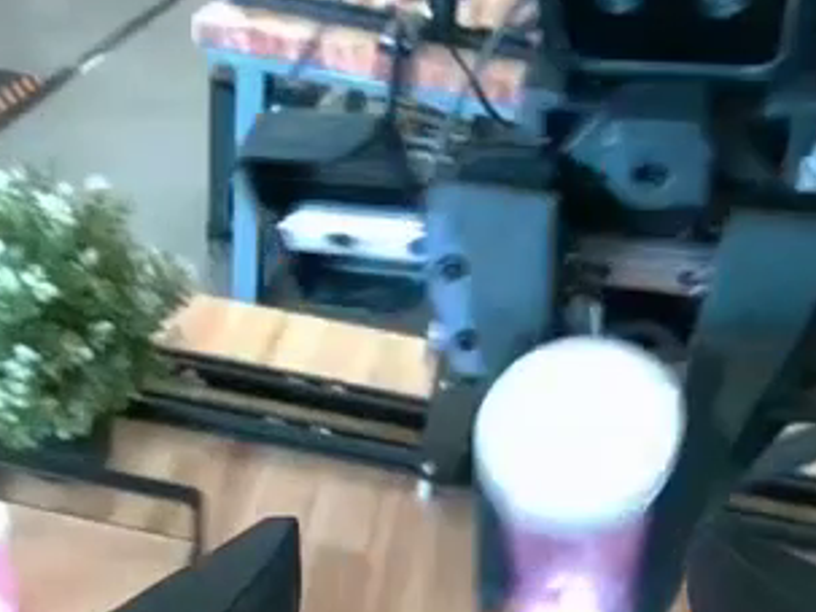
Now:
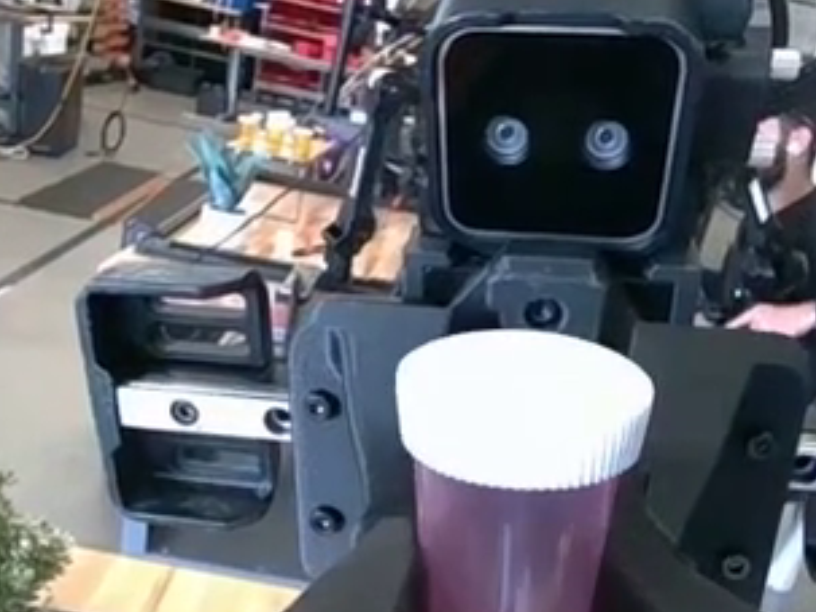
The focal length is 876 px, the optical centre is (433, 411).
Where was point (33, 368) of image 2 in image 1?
[134, 138]
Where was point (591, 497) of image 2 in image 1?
moved
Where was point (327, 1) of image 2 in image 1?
out of view
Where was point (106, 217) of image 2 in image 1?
out of view
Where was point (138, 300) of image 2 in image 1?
moved
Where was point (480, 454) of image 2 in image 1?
moved
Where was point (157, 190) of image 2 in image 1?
out of view
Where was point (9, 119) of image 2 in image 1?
out of view
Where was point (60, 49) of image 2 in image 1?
out of view
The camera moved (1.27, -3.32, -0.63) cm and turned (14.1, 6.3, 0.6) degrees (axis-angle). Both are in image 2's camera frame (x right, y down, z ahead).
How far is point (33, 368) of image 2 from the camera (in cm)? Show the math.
Same point in image 1: (134, 138)
Lens distortion: small
Without the rotation = (134, 138) rotated by (-14.1, -6.3, -0.6) degrees = (36, 359)
Parallax in y = 359 − 368 = -9 px, too small to triangulate
Depth by eye ≈ 280.1 cm
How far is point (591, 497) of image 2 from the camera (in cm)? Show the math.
Same point in image 1: it moved, so can't triangulate
Depth by eye ≈ 8.8 cm
